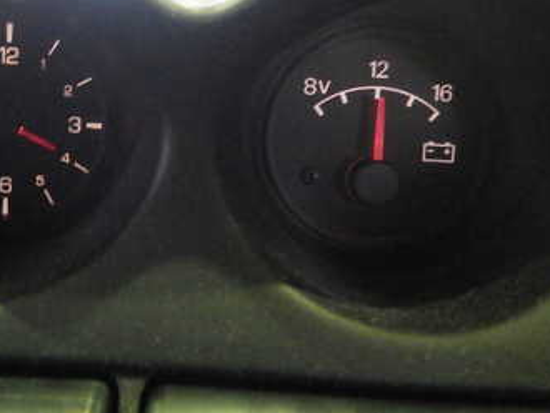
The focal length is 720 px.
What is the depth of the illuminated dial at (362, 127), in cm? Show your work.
Endpoints: (264, 140), (484, 140)
True span ≈ 6.2 cm
Span in pixels = 484 − 264 = 220 px
Depth = focal length × true span ÷ span in pixels = 720 × 6.2 ÷ 220 = 20.3 cm
